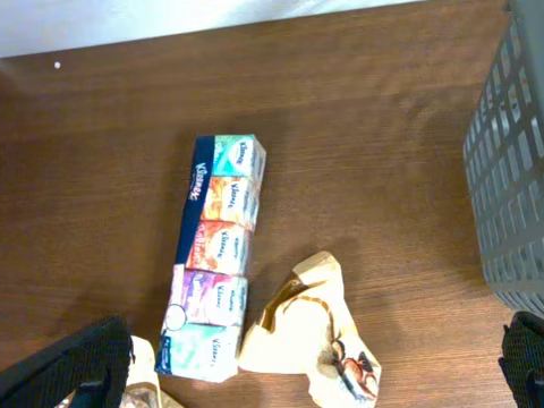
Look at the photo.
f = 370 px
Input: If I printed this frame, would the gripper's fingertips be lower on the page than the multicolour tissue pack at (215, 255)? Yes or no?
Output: Yes.
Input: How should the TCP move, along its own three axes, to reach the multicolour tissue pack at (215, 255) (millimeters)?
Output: left 118 / down 148 / forward 255
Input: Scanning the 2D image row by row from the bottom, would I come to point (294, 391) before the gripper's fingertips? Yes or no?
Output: Yes.
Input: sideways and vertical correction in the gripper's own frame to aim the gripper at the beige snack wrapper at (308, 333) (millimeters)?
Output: left 19 / down 219
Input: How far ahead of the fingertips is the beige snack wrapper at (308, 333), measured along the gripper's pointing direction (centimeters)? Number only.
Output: 21.6
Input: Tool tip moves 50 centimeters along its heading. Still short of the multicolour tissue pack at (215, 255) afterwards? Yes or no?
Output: No.
